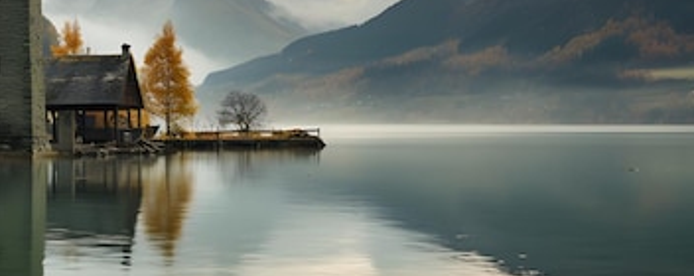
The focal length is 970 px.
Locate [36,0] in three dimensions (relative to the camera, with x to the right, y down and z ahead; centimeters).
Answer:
(-2294, -1012, 6981)

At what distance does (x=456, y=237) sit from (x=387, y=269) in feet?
26.0

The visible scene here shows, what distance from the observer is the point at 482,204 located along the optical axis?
46.2 m

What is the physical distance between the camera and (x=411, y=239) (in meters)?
31.5

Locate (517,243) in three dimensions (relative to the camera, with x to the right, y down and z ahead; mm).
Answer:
(5282, 3276, 30959)

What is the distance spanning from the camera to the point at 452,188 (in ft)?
187

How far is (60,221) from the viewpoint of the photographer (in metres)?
32.9

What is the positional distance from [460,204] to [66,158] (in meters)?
39.2

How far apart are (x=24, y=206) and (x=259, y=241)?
12674 mm

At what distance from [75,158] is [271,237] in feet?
157

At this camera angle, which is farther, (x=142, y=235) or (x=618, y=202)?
(x=618, y=202)

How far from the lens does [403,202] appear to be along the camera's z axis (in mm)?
46492

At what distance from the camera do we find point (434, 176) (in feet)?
228

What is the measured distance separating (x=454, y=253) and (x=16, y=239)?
12.8 m

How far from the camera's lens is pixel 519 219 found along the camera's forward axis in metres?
38.8

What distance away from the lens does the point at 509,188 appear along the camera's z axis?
57630mm

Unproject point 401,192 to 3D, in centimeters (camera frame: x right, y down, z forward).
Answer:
(290, 293, 5310)

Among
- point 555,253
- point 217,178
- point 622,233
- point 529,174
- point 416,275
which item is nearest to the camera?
point 416,275

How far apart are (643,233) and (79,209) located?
812 inches

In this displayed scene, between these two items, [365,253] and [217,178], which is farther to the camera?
[217,178]

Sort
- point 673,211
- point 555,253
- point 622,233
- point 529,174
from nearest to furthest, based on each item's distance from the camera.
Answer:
1. point 555,253
2. point 622,233
3. point 673,211
4. point 529,174

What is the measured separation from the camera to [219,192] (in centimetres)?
4861

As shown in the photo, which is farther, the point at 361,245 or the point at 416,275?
the point at 361,245
